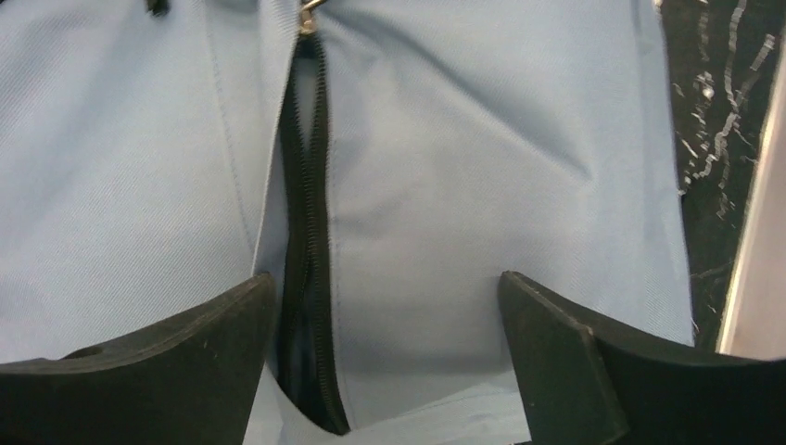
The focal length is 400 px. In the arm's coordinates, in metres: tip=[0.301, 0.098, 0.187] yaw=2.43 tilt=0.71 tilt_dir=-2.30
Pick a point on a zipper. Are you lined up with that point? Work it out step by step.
Zipper: at (307, 269)
Spot straight below the gripper: (373, 258)
Error right in the image: about -0.029 m
Error up in the image: about -0.005 m
Image right, in the arm's axes = (cos(yaw), sin(yaw)) = (cos(2.43), sin(2.43)) = (-0.757, 0.653)
Image up, in the arm's axes = (-sin(yaw), cos(yaw)) = (-0.653, -0.757)
Move = error right * image right + error up * image up = -0.029 * (-0.757, 0.653) + (-0.005) * (-0.653, -0.757) = (0.025, -0.015) m
Target = tip + move = (0.301, 0.098) + (0.025, -0.015) = (0.326, 0.083) m
Length of the move = sqrt(0.025^2 + (-0.015)^2) = 0.029 m
Lined up (within 0.02 m)? 0.029 >= 0.02, so no
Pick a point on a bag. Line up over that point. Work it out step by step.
Bag: at (449, 157)
Spot straight below the gripper: (373, 258)
Error right in the image: about 0.031 m
Error up in the image: about 0.042 m
Image right, in the arm's axes = (cos(yaw), sin(yaw)) = (cos(2.43), sin(2.43)) = (-0.757, 0.653)
Image up, in the arm's axes = (-sin(yaw), cos(yaw)) = (-0.653, -0.757)
Move = error right * image right + error up * image up = 0.031 * (-0.757, 0.653) + 0.042 * (-0.653, -0.757) = (-0.051, -0.012) m
Target = tip + move = (0.301, 0.098) + (-0.051, -0.012) = (0.250, 0.086) m
Length of the move = sqrt((-0.051)^2 + (-0.012)^2) = 0.052 m
Lined up before moving (within 0.02 m)? 0.052 >= 0.02, so no
